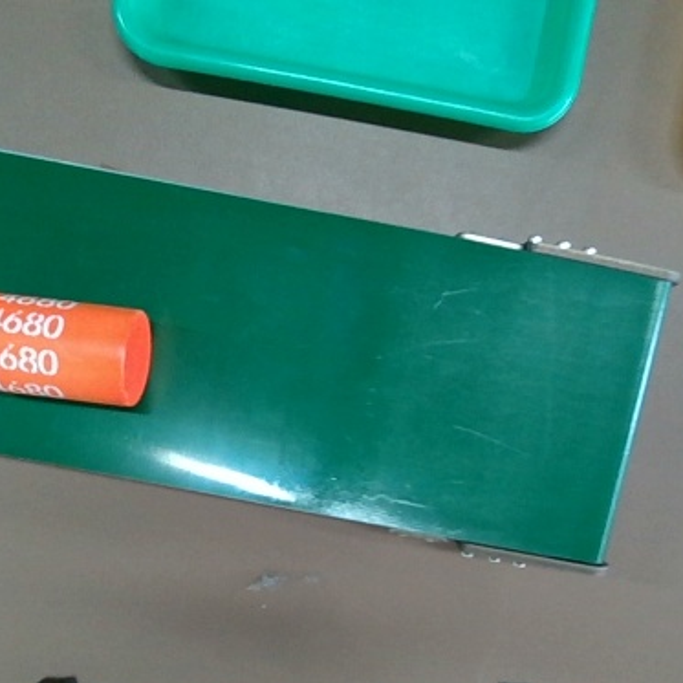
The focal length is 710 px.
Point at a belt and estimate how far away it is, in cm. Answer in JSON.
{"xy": [303, 350], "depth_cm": 35.3}
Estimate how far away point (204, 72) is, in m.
0.379
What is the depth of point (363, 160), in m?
0.408
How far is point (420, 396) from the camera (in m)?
0.358
